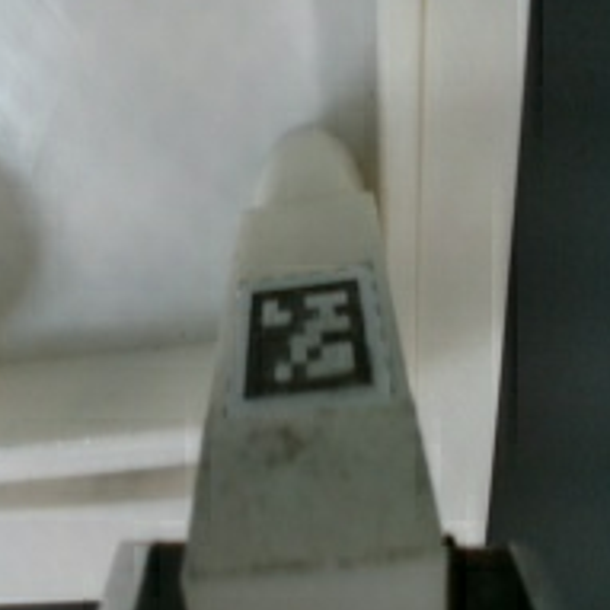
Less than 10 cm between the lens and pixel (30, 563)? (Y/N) N
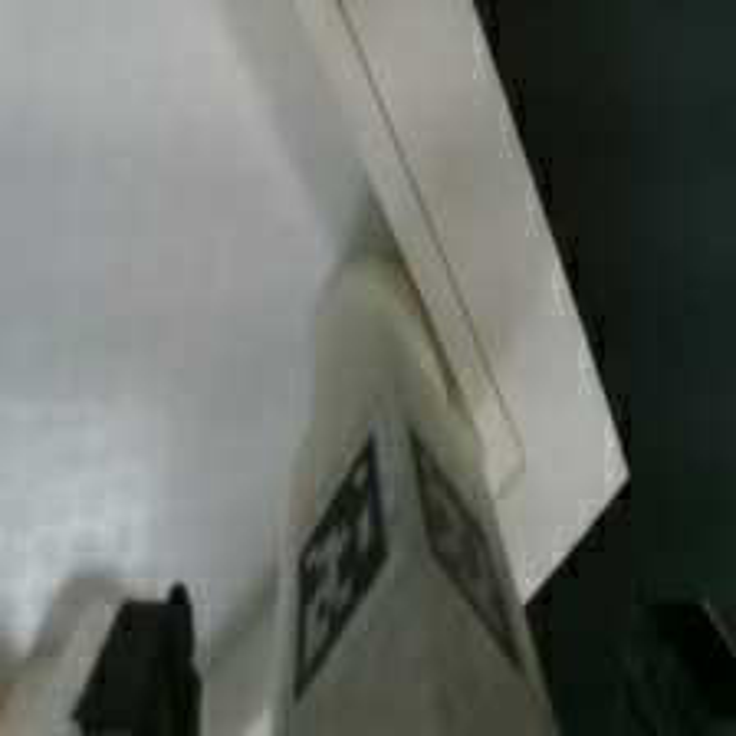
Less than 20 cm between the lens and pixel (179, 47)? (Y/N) Y
